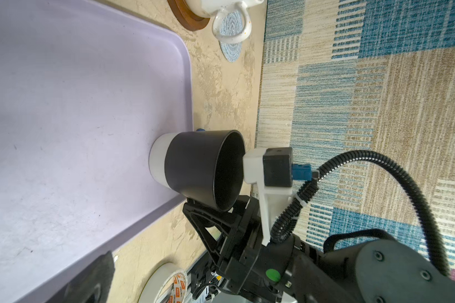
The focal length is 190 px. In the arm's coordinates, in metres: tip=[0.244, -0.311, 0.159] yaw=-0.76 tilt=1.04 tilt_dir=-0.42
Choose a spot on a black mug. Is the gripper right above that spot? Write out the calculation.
Black mug: pixel (195, 160)
Spot straight below the gripper: (66, 206)
Error right in the image ≈ 0.089 m
Error up in the image ≈ 0.033 m
Image right, in the arm's axes = (cos(yaw), sin(yaw)) = (cos(-0.76), sin(-0.76)) = (0.725, -0.689)
Image up, in the arm's axes = (-sin(yaw), cos(yaw)) = (0.689, 0.725)
Move = error right · image right + error up · image up = 0.089 · (0.725, -0.689) + 0.033 · (0.689, 0.725) = (0.087, -0.037) m
Target = tip + move = (0.244, -0.311) + (0.087, -0.037) = (0.331, -0.348) m
Length of the move = √(0.087² + (-0.037)²) = 0.095 m
Lined up (within 0.02 m)? 0.095 ≥ 0.02, so no
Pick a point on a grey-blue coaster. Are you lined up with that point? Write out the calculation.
Grey-blue coaster: pixel (232, 23)
Spot straight below the gripper: (66, 206)
Error right in the image ≈ 0.314 m
Error up in the image ≈ 0.257 m
Image right, in the arm's axes = (cos(yaw), sin(yaw)) = (cos(-0.76), sin(-0.76)) = (0.725, -0.689)
Image up, in the arm's axes = (-sin(yaw), cos(yaw)) = (0.689, 0.725)
Move = error right · image right + error up · image up = 0.314 · (0.725, -0.689) + 0.257 · (0.689, 0.725) = (0.405, -0.030) m
Target = tip + move = (0.244, -0.311) + (0.405, -0.030) = (0.649, -0.341) m
Length of the move = √(0.405² + (-0.030)²) = 0.406 m
Lined up (within 0.02 m)? 0.406 ≥ 0.02, so no
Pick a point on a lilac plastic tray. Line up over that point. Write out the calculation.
Lilac plastic tray: pixel (69, 79)
Spot straight below the gripper: (66, 206)
Error right in the image ≈ 0.012 m
Error up in the image ≈ 0.104 m
Image right, in the arm's axes = (cos(yaw), sin(yaw)) = (cos(-0.76), sin(-0.76)) = (0.725, -0.689)
Image up, in the arm's axes = (-sin(yaw), cos(yaw)) = (0.689, 0.725)
Move = error right · image right + error up · image up = 0.012 · (0.725, -0.689) + 0.104 · (0.689, 0.725) = (0.080, 0.067) m
Target = tip + move = (0.244, -0.311) + (0.080, 0.067) = (0.324, -0.244) m
Length of the move = √(0.080² + 0.067²) = 0.104 m
Lined up before moving (within 0.02 m)? 0.104 ≥ 0.02, so no
